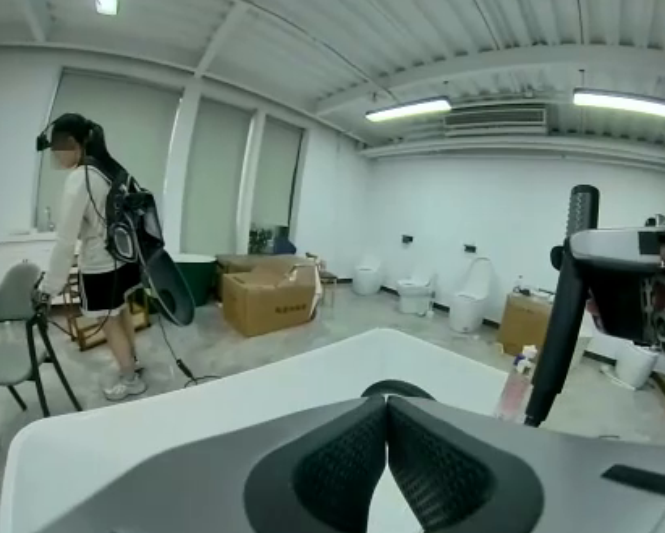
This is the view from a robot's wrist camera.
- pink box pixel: not in view
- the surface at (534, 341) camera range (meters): 2.0
